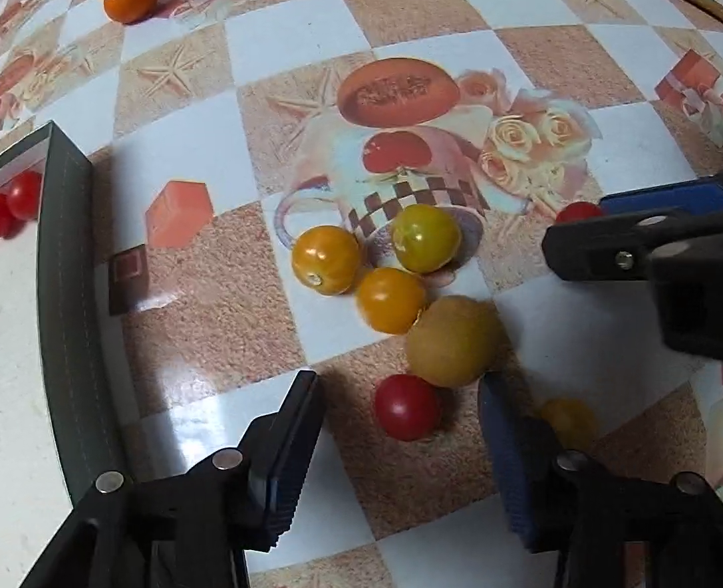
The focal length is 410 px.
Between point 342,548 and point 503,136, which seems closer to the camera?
point 342,548

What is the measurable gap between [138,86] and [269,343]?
156 mm

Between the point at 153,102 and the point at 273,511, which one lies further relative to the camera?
the point at 153,102

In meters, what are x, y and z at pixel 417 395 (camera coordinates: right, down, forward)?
(0.015, 0.029, 0.112)

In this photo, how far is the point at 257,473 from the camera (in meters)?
0.077

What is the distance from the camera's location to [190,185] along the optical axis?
152 mm

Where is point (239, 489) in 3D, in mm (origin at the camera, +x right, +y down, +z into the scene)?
(-26, 40, 76)

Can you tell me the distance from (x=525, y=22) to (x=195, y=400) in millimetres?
238

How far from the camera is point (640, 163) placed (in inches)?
5.83

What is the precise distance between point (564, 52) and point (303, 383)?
201 millimetres

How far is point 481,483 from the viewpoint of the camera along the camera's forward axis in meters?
0.118

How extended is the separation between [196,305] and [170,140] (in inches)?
3.09

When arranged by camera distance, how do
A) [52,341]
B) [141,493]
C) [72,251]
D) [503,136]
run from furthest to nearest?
[503,136], [72,251], [52,341], [141,493]

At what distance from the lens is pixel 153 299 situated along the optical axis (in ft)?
0.456

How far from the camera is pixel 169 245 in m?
0.144

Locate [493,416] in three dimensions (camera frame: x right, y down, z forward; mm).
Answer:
(33, 32, 99)

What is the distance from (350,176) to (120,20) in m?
0.200

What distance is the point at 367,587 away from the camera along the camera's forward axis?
0.359ft

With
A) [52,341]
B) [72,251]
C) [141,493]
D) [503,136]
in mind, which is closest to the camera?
[141,493]

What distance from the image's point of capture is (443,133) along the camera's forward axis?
0.154 m

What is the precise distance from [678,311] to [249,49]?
0.672 ft

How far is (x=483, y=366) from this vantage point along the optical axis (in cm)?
11.2

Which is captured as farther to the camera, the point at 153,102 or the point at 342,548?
the point at 153,102
